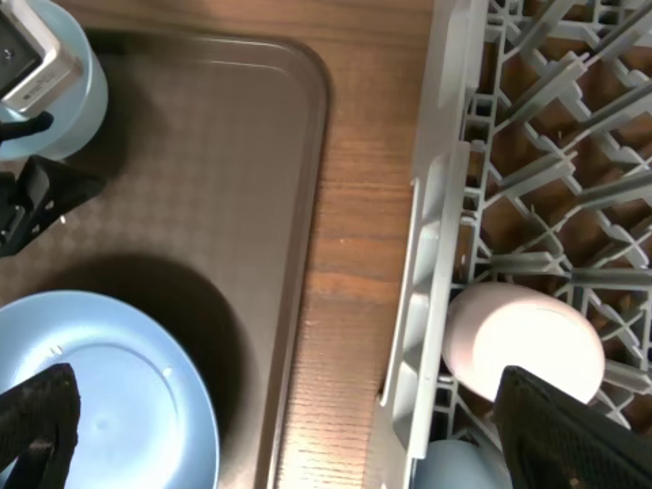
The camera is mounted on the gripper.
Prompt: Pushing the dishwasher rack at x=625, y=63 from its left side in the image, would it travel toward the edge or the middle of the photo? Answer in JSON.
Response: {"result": "the edge"}

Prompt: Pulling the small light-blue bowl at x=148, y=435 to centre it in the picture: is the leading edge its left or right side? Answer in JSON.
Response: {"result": "right"}

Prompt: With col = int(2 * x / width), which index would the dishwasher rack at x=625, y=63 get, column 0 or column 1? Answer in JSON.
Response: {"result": "column 1"}

